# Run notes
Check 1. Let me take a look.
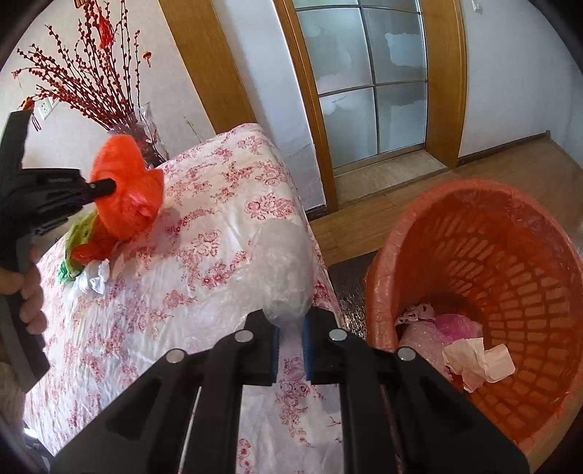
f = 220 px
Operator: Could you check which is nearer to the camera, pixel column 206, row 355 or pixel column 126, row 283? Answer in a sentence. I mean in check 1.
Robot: Pixel column 206, row 355 is in front.
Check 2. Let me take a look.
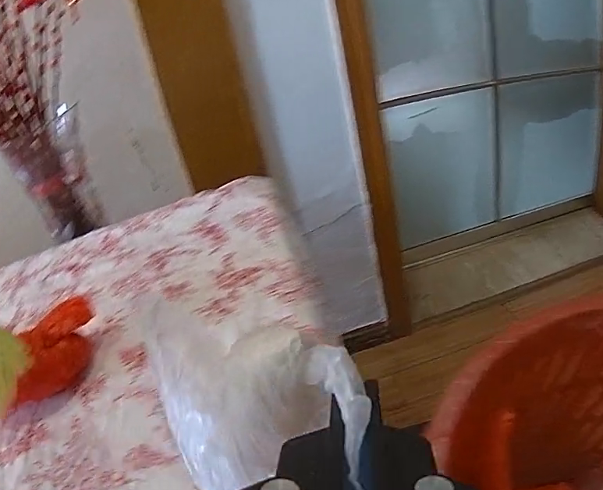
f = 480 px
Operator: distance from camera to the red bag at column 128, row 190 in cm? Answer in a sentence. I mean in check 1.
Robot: I'd say 19.8 centimetres.
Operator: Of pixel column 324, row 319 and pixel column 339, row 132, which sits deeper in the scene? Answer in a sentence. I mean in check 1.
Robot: That would be pixel column 339, row 132.
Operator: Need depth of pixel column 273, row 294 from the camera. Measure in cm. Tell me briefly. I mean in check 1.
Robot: About 9.5 centimetres from the camera.
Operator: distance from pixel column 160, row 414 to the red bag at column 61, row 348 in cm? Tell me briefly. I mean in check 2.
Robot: approx 10.2 centimetres
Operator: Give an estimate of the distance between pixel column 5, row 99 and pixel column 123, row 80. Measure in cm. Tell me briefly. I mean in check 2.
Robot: Approximately 34.5 centimetres.
